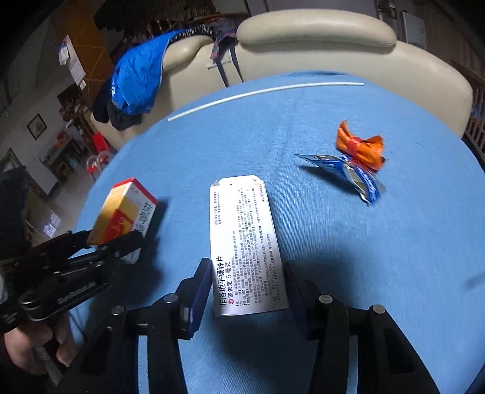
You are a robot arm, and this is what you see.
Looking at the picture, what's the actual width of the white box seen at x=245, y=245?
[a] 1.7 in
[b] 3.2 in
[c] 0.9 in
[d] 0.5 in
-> a
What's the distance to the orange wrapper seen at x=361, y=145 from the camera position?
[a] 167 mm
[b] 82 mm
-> a
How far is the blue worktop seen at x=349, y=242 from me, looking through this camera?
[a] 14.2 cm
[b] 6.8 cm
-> a
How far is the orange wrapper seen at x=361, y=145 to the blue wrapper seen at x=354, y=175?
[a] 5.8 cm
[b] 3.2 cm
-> a
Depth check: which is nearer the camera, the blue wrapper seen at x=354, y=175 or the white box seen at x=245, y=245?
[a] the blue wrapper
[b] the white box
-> b
